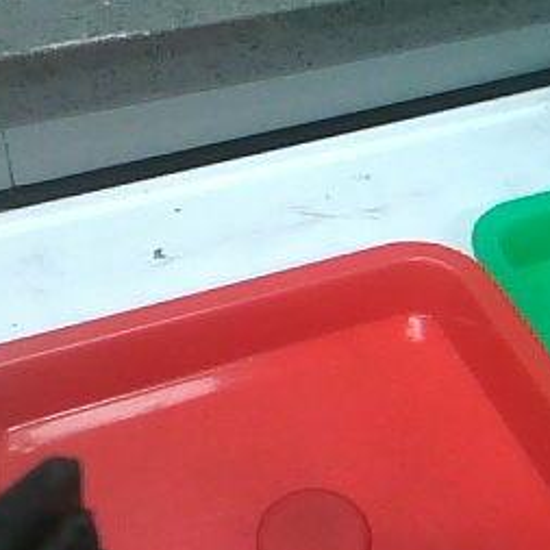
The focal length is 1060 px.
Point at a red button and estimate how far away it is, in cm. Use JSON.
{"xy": [316, 535], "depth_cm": 34.9}
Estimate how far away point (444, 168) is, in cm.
61.3
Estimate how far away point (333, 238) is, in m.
0.565
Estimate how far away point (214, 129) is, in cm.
59.7
